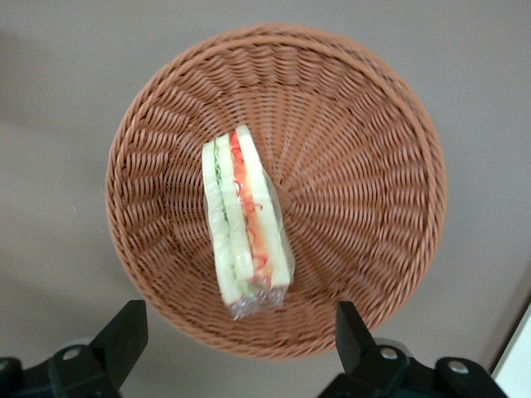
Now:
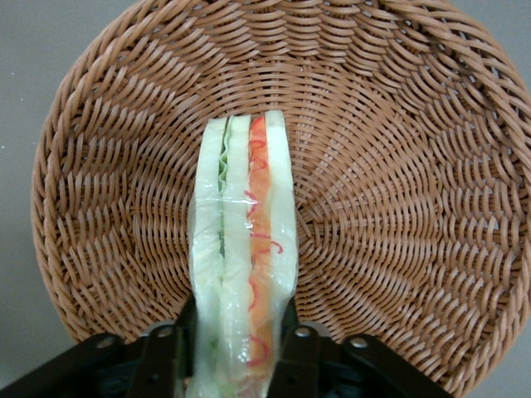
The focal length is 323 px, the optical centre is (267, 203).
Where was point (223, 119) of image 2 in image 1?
[212, 141]
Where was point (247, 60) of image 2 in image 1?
[216, 99]
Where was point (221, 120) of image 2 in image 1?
[210, 142]
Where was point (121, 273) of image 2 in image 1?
[177, 265]
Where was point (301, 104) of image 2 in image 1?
[259, 115]
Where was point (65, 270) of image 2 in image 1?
[142, 270]
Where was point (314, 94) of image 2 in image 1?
[265, 107]
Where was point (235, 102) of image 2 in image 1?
[216, 128]
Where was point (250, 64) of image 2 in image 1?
[218, 100]
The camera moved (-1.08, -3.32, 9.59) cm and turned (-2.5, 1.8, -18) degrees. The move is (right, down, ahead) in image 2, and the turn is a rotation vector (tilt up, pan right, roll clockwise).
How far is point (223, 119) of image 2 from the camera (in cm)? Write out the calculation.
In image 1: (212, 141)
Lens distortion: small
Without the rotation = (212, 141) rotated by (2.5, -1.8, 18) degrees = (226, 110)
Parallax in y = 110 − 119 = -9 px, too small to triangulate
Depth by eye ≈ 18.0 cm
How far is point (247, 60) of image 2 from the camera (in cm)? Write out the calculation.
In image 1: (216, 99)
Lens distortion: small
Without the rotation = (216, 99) rotated by (2.5, -1.8, 18) degrees = (242, 70)
Parallax in y = 70 − 60 = 10 px
Pixels from centre = 70 − 203 = -133 px
Depth = (focal length × move down − pixels from centre × move ahead) / parallax = (323 × (-3.32) − (-133) × 9.59) / 10 = (-1072.36 − (-1275.47)) / 10 = 203.11 / 10 = 20.3 cm
